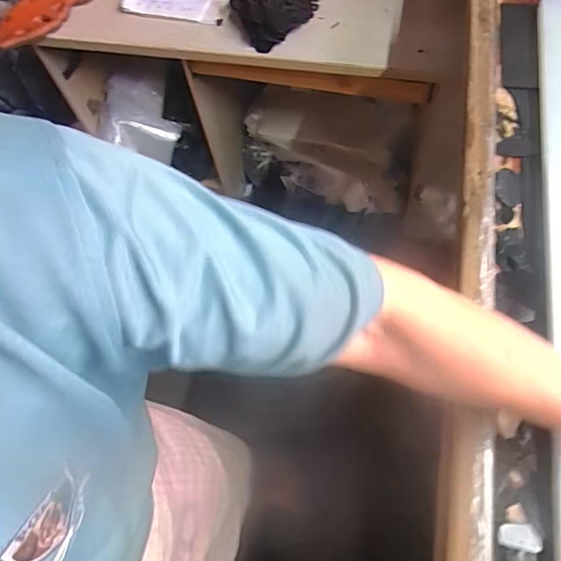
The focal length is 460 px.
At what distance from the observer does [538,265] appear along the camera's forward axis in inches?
18.53

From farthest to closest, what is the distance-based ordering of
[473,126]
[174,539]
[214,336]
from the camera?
1. [473,126]
2. [174,539]
3. [214,336]

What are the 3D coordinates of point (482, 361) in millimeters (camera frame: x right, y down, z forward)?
(140, 54, 319)

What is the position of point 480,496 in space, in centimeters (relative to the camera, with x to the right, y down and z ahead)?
(16.4, 17.2, 39.1)

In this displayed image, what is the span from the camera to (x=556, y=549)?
37.4 cm

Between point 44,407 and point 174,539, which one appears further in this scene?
point 174,539

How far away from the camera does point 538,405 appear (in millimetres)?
322

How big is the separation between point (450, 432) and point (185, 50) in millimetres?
914

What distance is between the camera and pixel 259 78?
103.1 cm

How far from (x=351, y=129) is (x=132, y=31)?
2.872 ft

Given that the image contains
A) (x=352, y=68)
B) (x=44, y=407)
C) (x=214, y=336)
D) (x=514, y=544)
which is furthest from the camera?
(x=352, y=68)

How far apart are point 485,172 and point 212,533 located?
0.53 m

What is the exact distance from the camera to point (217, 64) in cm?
99.9

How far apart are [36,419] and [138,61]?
3.419ft

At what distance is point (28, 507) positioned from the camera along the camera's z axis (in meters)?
0.22

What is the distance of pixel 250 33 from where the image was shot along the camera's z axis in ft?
3.20

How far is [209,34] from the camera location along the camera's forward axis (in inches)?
39.05

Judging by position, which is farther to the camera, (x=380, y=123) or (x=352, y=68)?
(x=380, y=123)

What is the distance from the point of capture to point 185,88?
1095 millimetres

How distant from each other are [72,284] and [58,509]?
0.386ft

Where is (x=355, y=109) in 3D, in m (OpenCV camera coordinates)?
(0.275, -0.629, 1.612)

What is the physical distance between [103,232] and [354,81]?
909mm
